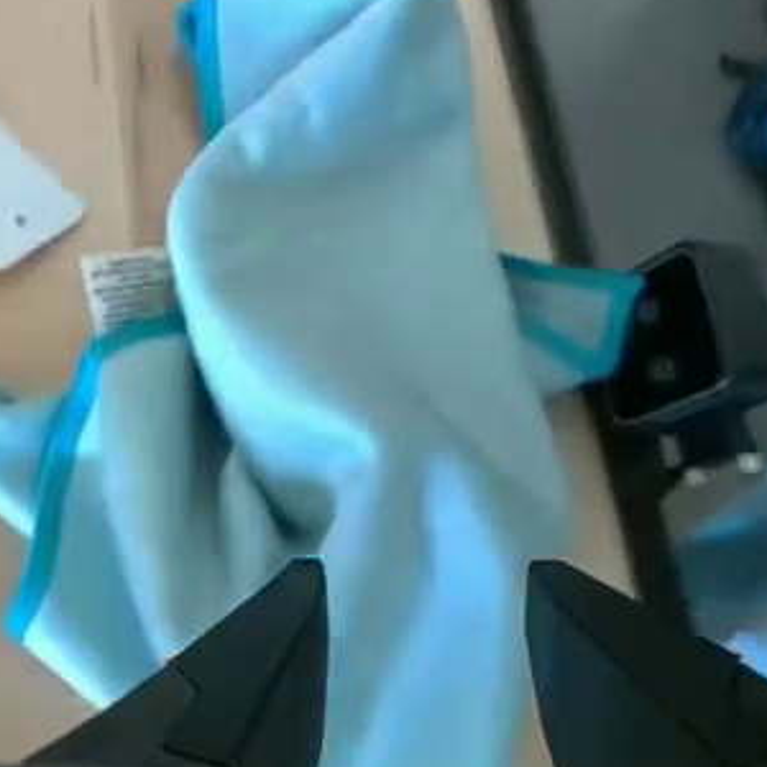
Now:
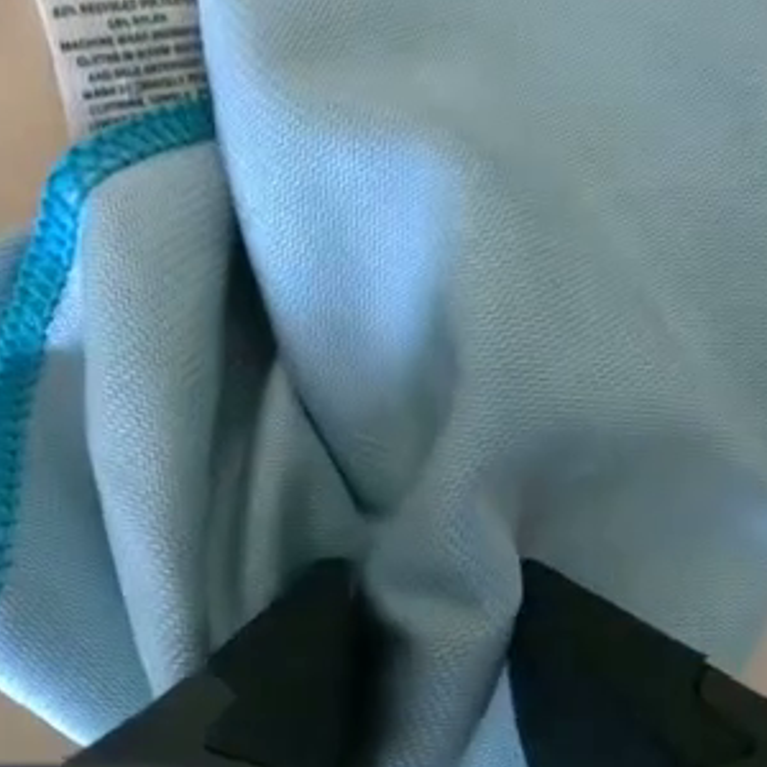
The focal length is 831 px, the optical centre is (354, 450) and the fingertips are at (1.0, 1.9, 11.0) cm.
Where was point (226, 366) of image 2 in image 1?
[196, 453]
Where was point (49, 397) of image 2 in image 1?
[88, 476]
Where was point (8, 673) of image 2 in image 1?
[50, 650]
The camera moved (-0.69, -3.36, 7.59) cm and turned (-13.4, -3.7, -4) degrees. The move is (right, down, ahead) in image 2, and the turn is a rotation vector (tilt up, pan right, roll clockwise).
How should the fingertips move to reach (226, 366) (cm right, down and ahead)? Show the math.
In image 1: (196, 453)
Lens distortion: small
Corrected for the turn = (196, 453) rotated by (13.4, 3.7, 4) degrees = (255, 247)
Parallax in y = 247 - 366 = -119 px
Pixels from centre = 247 - 450 = -203 px
Depth = (focal length * move down - pixels from centre * move ahead) / parallax = (831 * (-3.36) - (-203) * 7.59) / (-119) = (-2792.16 - (-1540.77)) / (-119) = -1251.39 / (-119) = 10.5 cm
Right of the camera = (x - centre x) * depth / focal length = (226 - 354) * 10.5 / 831 = -1.6 cm
Down from the camera = (y - centre y) * depth / focal length = (366 - 450) * 10.5 / 831 = -1.1 cm
Offset = (right, down, depth) - fingertips = (-1.6, -1.1, 10.5) - (1.0, 1.9, 11.0) = (-2.6, -3.0, -0.5) cm
Would closing now pinch that exact spot? no
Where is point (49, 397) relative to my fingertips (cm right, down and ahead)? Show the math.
In image 1: (88, 476)
Lens distortion: small
Corrected for the turn = (88, 476) rotated by (13.4, 3.7, 4) degrees = (147, 264)
Parallax in y = 264 - 397 = -133 px
Pixels from centre = 264 - 450 = -186 px
Depth = (focal length * move down - pixels from centre * move ahead) / parallax = (831 * (-3.36) - (-186) * 7.59) / (-133) = (-2792.16 - (-1411.74)) / (-133) = -1380.42 / (-133) = 10.4 cm
Right of the camera = (x - centre x) * depth / focal length = (49 - 354) * 10.4 / 831 = -3.8 cm
Down from the camera = (y - centre y) * depth / focal length = (397 - 450) * 10.4 / 831 = -0.7 cm
Offset = (right, down, depth) - fingertips = (-3.8, -0.7, 10.4) - (1.0, 1.9, 11.0) = (-4.8, -2.6, -0.6) cm
Would closing now pinch that exact spot? no
